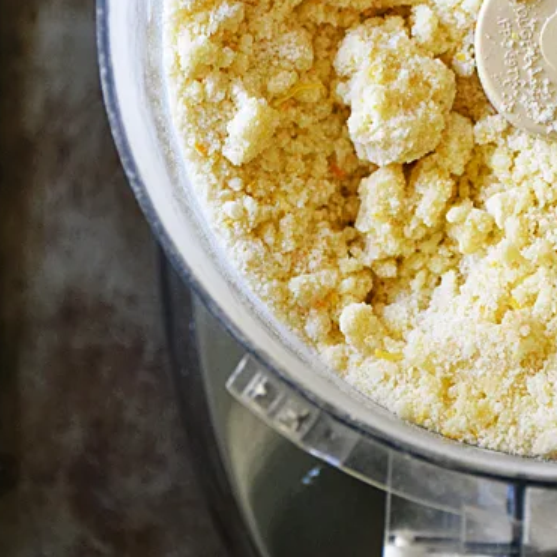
the butter chunk near [392, 92] real width - 0.023 m.
depth to the butter chunk near [392, 92] - 0.402 m.
